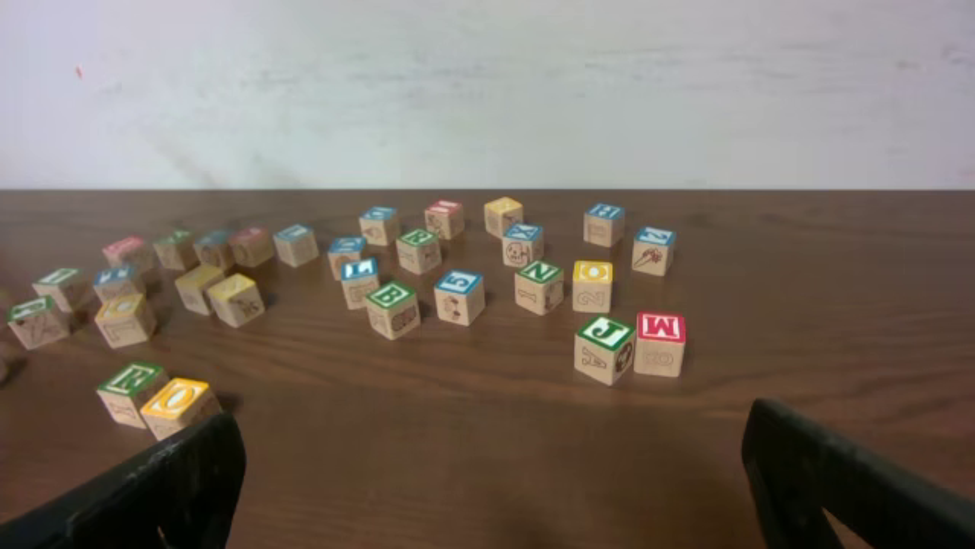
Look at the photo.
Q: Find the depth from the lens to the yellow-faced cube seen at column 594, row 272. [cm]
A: 39.3 cm
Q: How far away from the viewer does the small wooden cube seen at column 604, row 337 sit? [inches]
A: 12.8 in
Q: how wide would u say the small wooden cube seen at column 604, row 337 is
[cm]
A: 4.2 cm
